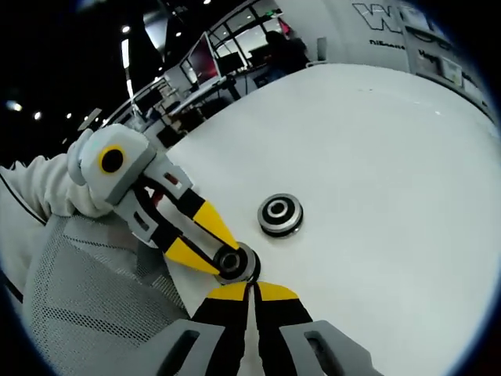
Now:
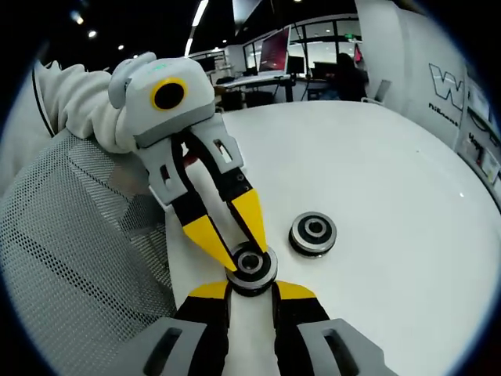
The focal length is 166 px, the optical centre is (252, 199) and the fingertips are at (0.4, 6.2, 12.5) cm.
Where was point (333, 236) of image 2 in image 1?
[298, 209]
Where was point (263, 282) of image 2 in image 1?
[245, 274]
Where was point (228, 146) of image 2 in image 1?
[176, 174]
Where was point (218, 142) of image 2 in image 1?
[167, 175]
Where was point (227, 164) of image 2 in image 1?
[179, 189]
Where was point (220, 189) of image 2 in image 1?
[184, 212]
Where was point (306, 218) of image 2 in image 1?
[267, 203]
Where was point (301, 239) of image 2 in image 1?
[268, 224]
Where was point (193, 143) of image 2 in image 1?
[152, 184]
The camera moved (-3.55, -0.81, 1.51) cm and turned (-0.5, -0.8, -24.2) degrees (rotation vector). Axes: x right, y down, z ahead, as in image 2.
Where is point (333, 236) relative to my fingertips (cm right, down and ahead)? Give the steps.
Match in image 1: (298, 209)
Lens distortion: too large to triangulate
Depth ≈ 13.1 cm
Right of the camera ≈ 7.2 cm
Down from the camera ≈ 3.2 cm
From the fingertips = (right, down, depth) − fingertips = (7.2, 3.2, 13.1) − (0.4, 6.2, 12.5) = (6.8, -3.0, 0.6) cm
Between the fingers? no
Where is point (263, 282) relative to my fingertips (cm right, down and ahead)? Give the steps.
Match in image 1: (245, 274)
Lens distortion: small
Without the rotation = (245, 274) rotated by (0.5, 0.8, 24.2) degrees = (218, 263)
Shift in x = 218 − 263 = -45 px
Pixels from centre = 218 − 252 = -34 px
Depth = (focal length × move right − pixels from centre × move ahead) / shift = (166 × (-3.55) − (-34) × 1.51) / (-45) = (-589.3 − (-51.34)) / (-45) = -537.96 / (-45) = 12.0 cm
Right of the camera ≈ 0.8 cm
Down from the camera ≈ 6.5 cm
From the fingertips = (right, down, depth) − fingertips = (0.8, 6.5, 12.0) − (0.4, 6.2, 12.5) = (0.4, 0.3, -0.5) cm
Between the fingers? yes
